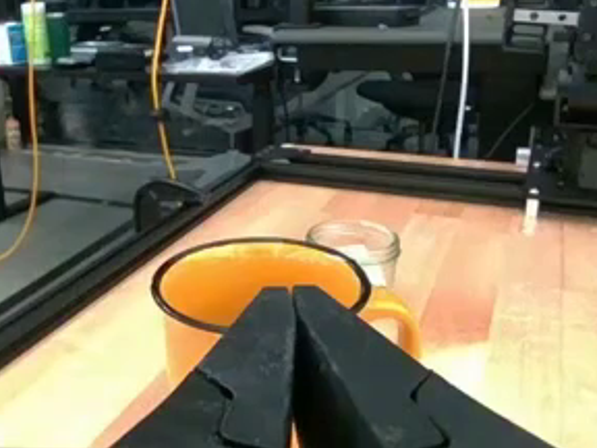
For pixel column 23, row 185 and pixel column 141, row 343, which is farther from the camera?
pixel column 23, row 185

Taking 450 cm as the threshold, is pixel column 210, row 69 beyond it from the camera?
no

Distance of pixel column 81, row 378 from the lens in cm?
42.7 cm

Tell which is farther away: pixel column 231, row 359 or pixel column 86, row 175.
pixel column 86, row 175

